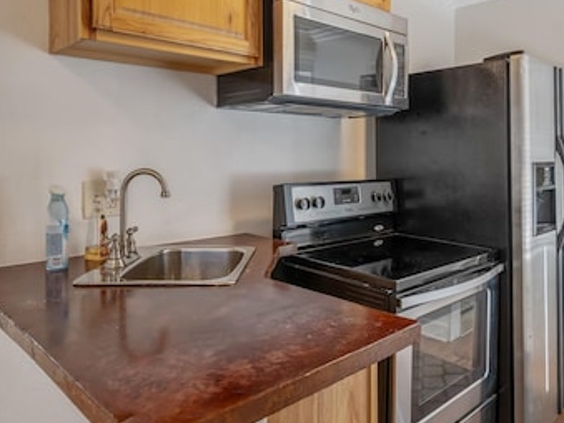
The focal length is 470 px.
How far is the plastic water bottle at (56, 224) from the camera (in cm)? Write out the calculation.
Opposite edges: (59, 189), (55, 271)
Physical span: about 24.1 cm
Span in pixels = sqrt((59 - 55)^2 + (271 - 189)^2) = 82 px
Depth = focal length * physical span / span in pixels = 470 * 24.1 / 82 = 138.1 cm
